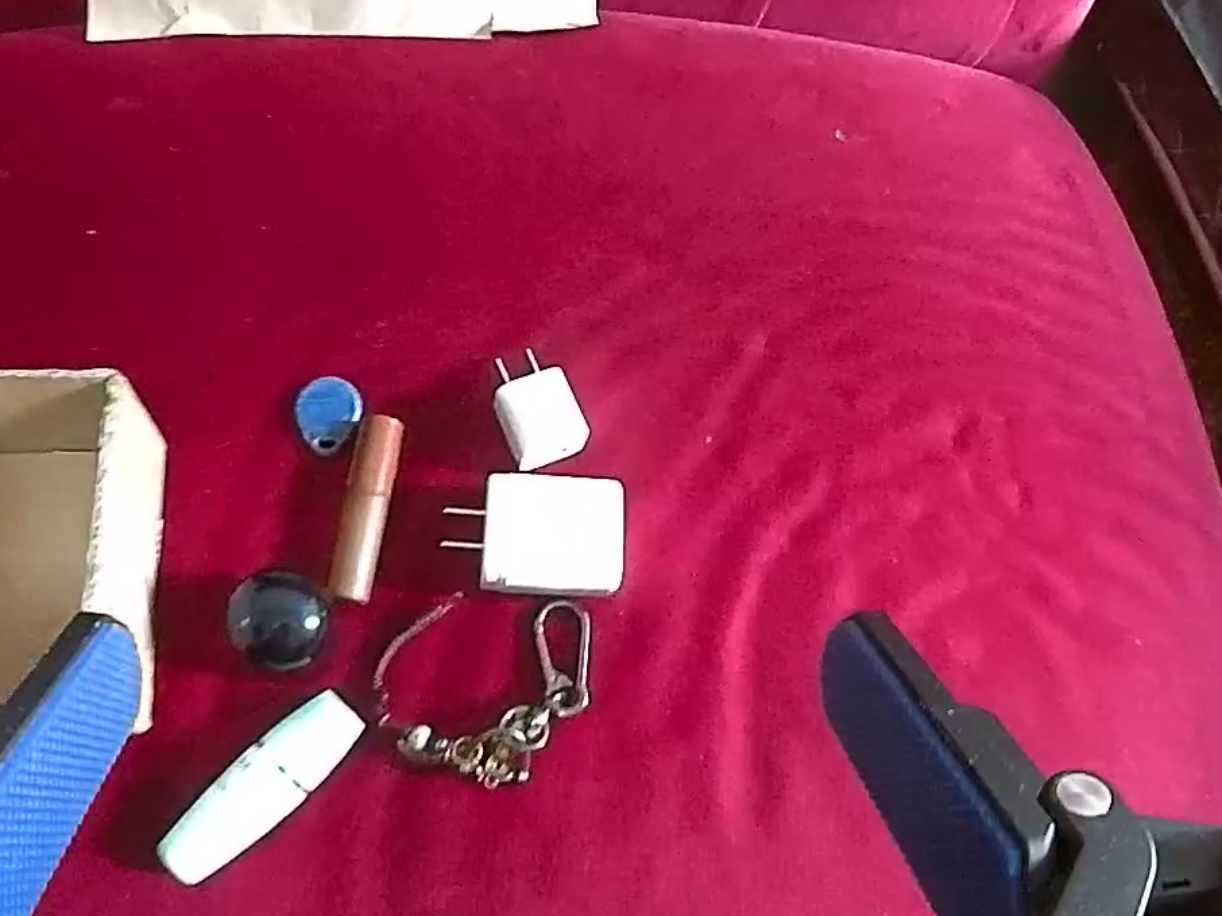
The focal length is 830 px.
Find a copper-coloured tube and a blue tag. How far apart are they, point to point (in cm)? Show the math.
Copper-coloured tube: at (366, 502), depth ≈ 30.8 cm
Blue tag: at (325, 416), depth ≈ 33.2 cm
Offset across the image ≈ 3.7 cm
Depth offset = 33.2 - 30.8 = 2.4 cm
Distance = sqrt(offset across the image^2 + depth offset^2) = sqrt(3.7^2 + 2.4^2) = 4.4 cm
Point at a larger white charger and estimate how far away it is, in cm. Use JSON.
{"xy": [556, 530], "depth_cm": 29.7}
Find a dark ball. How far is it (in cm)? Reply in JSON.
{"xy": [279, 617], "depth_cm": 26.5}
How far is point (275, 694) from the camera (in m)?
0.284
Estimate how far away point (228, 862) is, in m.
0.252
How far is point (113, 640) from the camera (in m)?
0.102
